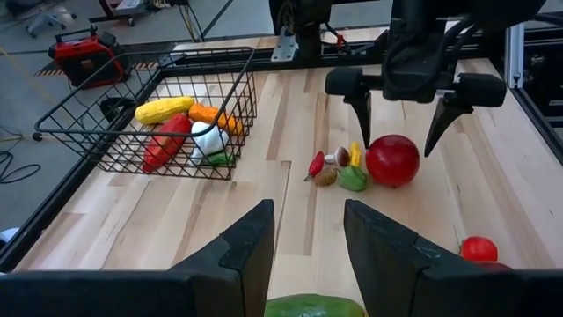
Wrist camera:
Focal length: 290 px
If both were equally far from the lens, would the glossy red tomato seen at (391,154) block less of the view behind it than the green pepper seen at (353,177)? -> no
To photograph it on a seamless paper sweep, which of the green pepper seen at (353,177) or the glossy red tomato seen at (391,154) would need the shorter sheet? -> the green pepper
